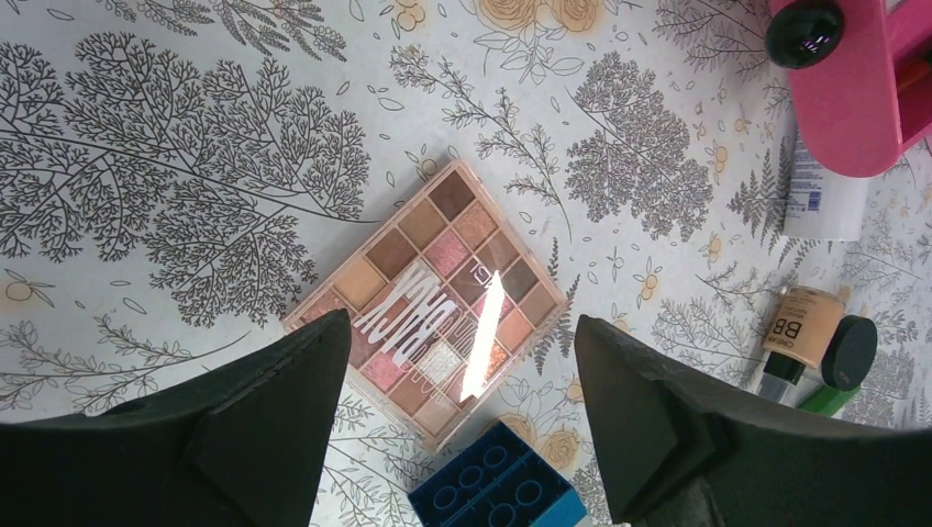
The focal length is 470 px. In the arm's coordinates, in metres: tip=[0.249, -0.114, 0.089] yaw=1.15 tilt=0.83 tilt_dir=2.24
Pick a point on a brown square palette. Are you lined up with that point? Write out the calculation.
Brown square palette: at (444, 290)
Spot straight below the gripper: (390, 286)
Gap right in the image ≈ 0.028 m
Gap up in the image ≈ -0.005 m
Image right, in the arm's axes = (cos(yaw), sin(yaw)) = (cos(1.15), sin(1.15)) = (0.408, 0.913)
Image up, in the arm's axes = (-sin(yaw), cos(yaw)) = (-0.913, 0.408)
Move = gap right × image right + gap up × image up = 0.028 × (0.408, 0.913) + (-0.005) × (-0.913, 0.408) = (0.016, 0.024) m
New position = tip + move = (0.249, -0.114) + (0.016, 0.024) = (0.265, -0.090) m
Distance to move = √(0.016² + 0.024²) = 0.029 m
Lined up (within 0.02 m)? 0.029 ≥ 0.02, so no
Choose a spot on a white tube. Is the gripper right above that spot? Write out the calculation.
White tube: at (827, 200)
Spot straight below the gripper: (390, 286)
Gap right in the image ≈ 0.291 m
Gap up in the image ≈ 0.038 m
Image right, in the arm's axes = (cos(yaw), sin(yaw)) = (cos(1.15), sin(1.15)) = (0.408, 0.913)
Image up, in the arm's axes = (-sin(yaw), cos(yaw)) = (-0.913, 0.408)
Move = gap right × image right + gap up × image up = 0.291 × (0.408, 0.913) + 0.038 × (-0.913, 0.408) = (0.084, 0.281) m
New position = tip + move = (0.249, -0.114) + (0.084, 0.281) = (0.333, 0.167) m
Distance to move = √(0.084² + 0.281²) = 0.293 m
Lined up (within 0.02 m)? 0.293 ≥ 0.02, so no
